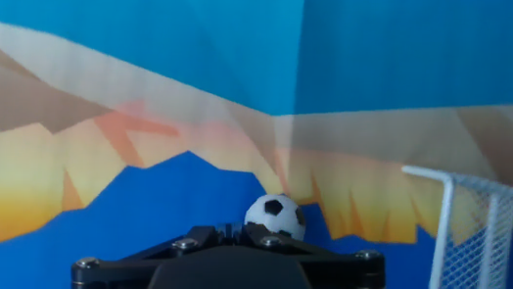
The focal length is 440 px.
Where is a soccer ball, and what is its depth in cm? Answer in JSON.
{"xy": [274, 212], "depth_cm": 25.8}
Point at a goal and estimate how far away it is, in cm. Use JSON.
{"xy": [479, 206], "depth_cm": 28.2}
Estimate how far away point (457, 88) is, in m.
0.289
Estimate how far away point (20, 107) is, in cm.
28.4
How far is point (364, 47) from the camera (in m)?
0.290
